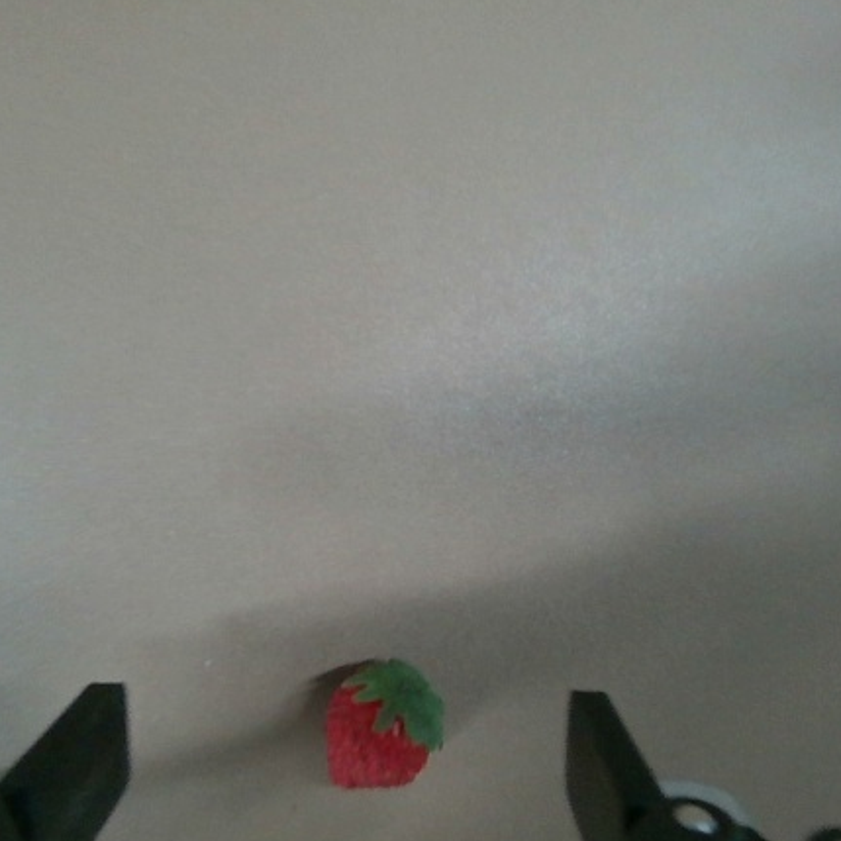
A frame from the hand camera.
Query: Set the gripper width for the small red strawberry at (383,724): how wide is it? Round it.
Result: 1 inch
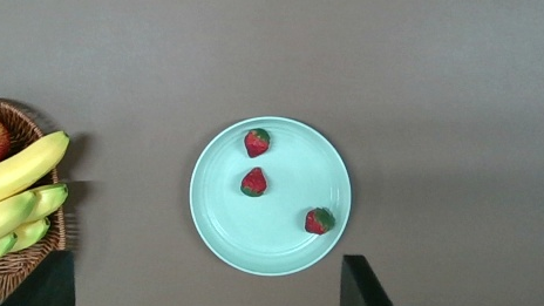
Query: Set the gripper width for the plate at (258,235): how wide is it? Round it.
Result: 8 inches
